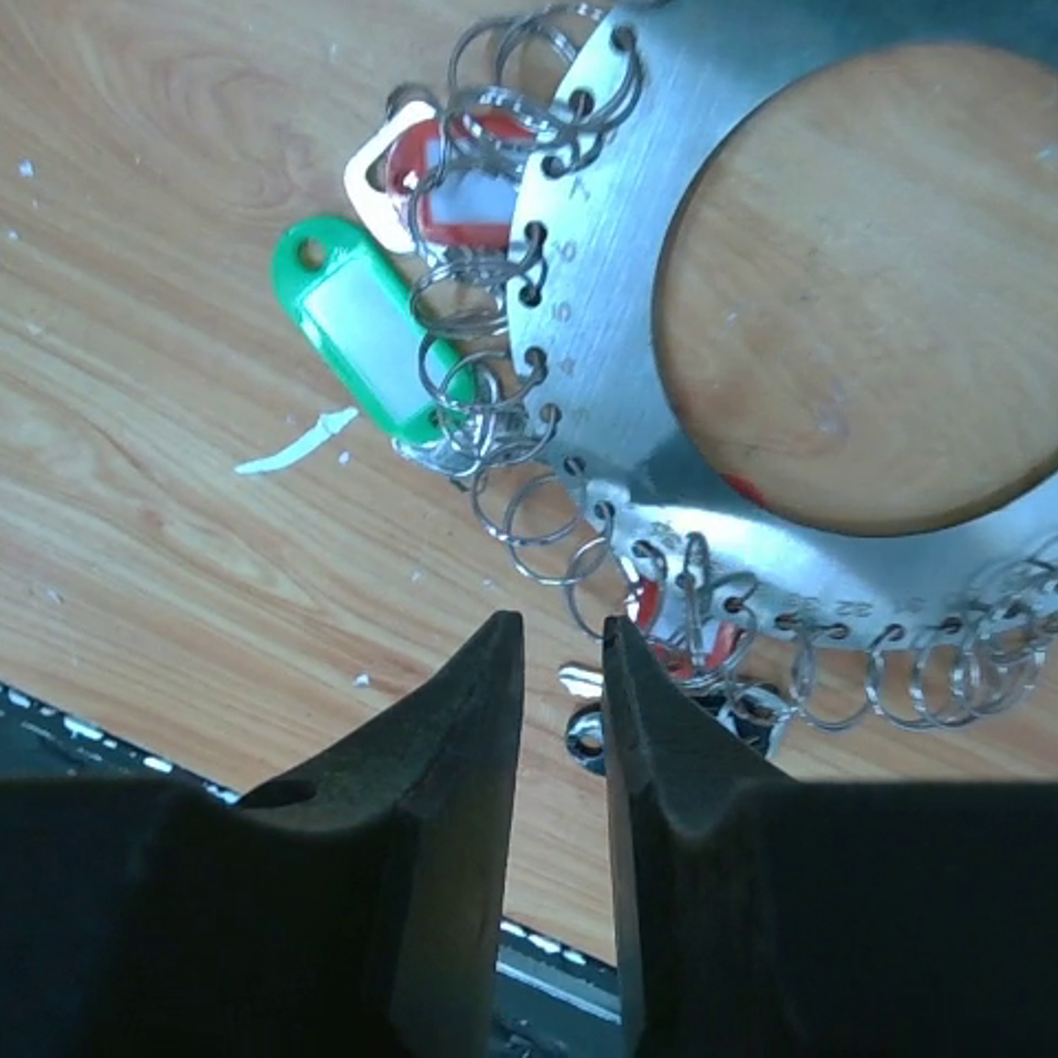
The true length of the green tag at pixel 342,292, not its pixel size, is 0.044 meters.
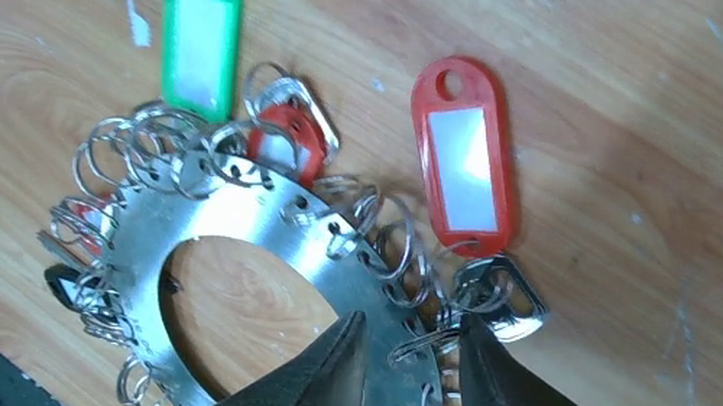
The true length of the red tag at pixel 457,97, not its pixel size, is 0.048 meters.
